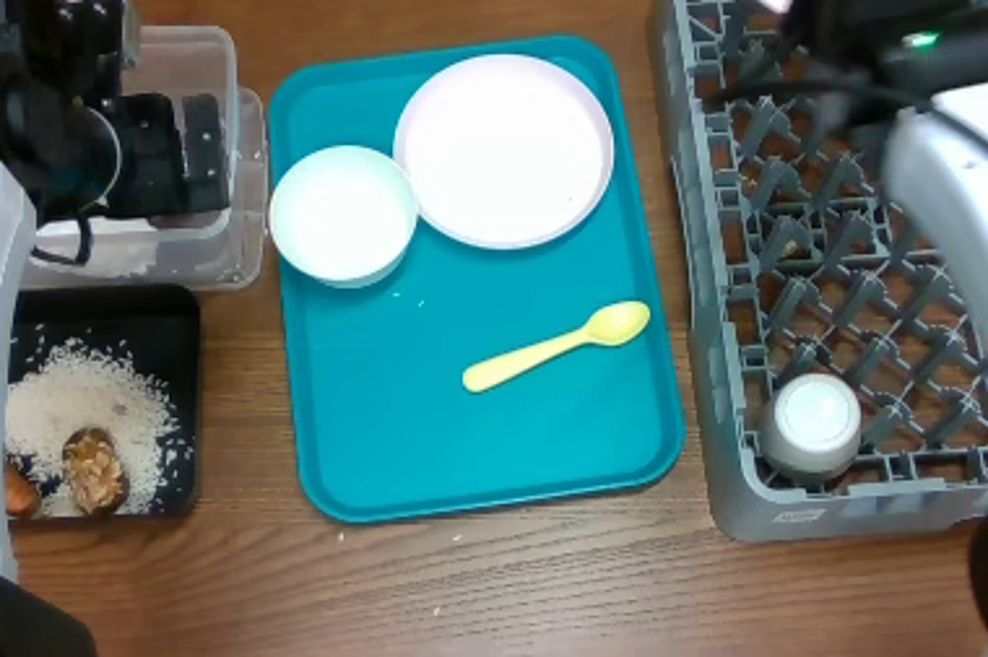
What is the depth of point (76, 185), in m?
0.62
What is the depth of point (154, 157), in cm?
67.6
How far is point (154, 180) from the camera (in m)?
0.68
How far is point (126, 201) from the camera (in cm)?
67.9
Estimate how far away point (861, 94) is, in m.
0.58
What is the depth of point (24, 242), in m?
0.52
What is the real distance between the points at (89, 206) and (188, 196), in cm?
5.7
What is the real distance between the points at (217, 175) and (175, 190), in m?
0.03
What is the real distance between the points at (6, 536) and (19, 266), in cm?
12.1
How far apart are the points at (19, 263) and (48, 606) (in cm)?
15.1
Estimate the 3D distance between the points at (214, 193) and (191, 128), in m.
0.04
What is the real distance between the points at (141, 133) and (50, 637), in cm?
32.2
